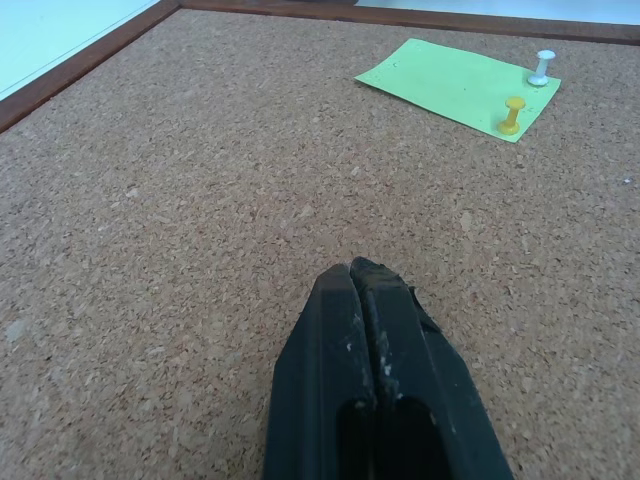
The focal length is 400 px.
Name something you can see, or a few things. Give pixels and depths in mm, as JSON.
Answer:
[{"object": "yellow pin", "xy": [512, 112], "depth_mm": 145}, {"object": "white pin", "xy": [540, 67], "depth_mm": 164}]

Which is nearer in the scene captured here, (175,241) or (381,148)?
(175,241)

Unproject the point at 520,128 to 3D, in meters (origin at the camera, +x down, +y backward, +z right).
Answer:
(-0.044, -0.150, 0.077)

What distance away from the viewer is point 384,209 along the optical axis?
0.415ft

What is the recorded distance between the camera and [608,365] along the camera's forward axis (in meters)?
0.090

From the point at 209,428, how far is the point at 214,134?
0.112 metres

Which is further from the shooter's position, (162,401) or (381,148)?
(381,148)

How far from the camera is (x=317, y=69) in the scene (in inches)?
7.42

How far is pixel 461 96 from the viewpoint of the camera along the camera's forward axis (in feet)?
0.546

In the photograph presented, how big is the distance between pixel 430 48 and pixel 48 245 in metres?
0.187

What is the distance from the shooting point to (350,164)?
14.2 centimetres

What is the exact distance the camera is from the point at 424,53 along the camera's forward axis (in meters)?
0.193

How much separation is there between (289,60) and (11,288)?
153mm

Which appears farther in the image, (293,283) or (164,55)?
(164,55)

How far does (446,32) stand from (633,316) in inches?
6.96

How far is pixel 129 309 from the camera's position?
108 mm

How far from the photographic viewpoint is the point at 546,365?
9.1cm

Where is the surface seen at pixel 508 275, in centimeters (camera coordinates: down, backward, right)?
(0.9, -10.8, 5.2)
